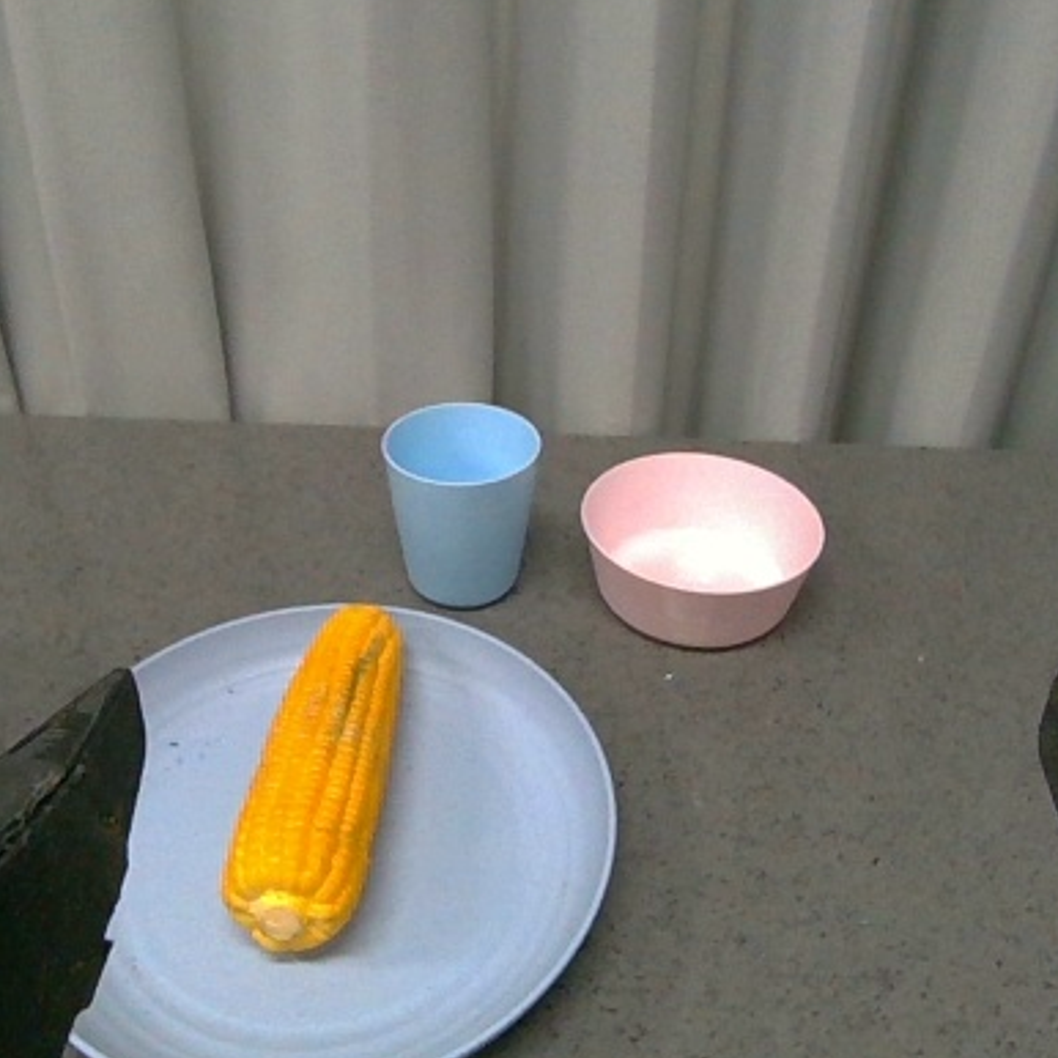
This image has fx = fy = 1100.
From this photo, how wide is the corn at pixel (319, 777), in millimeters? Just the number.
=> 49
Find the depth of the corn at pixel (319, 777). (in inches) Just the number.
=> 15.4
